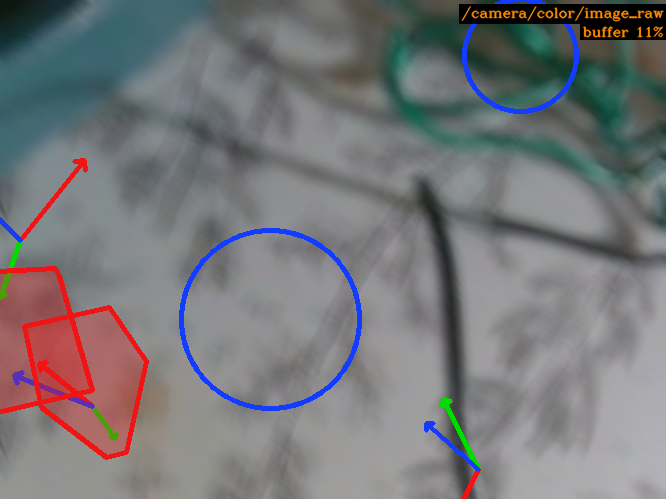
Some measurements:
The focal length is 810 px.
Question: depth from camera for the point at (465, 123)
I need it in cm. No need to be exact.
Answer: 22 centimeters

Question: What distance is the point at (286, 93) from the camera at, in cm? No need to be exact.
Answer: 21 centimeters

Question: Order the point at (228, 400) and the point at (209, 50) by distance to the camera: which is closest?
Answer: the point at (228, 400)

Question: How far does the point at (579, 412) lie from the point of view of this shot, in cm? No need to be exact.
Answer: 20 centimeters

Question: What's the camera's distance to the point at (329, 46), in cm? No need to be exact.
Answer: 22 centimeters

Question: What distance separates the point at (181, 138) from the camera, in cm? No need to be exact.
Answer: 19 centimeters

